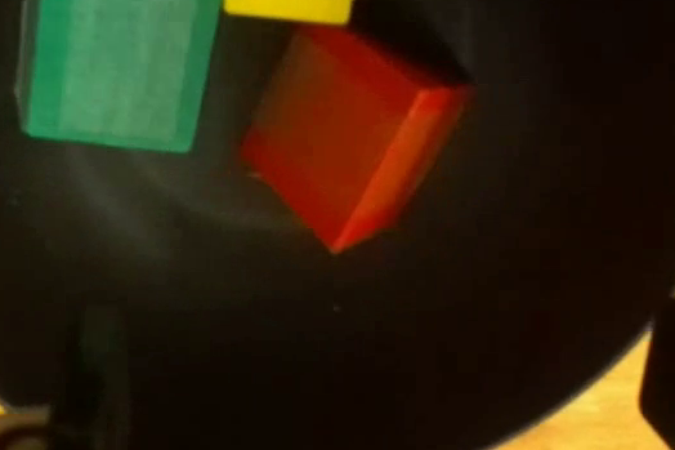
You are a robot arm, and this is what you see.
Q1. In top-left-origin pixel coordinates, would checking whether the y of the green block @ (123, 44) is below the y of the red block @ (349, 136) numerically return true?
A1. yes

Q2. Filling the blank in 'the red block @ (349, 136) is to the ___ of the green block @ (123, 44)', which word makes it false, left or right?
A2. left

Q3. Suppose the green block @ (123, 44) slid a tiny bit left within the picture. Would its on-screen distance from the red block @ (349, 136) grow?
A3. yes

